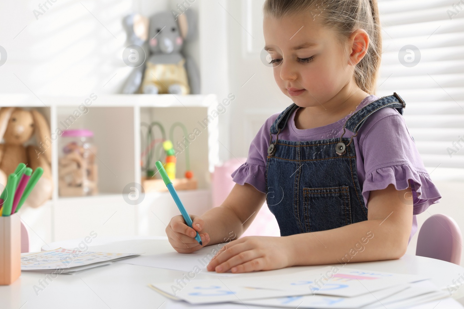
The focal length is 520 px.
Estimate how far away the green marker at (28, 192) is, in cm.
66.3
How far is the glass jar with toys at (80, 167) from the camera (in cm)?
208.4
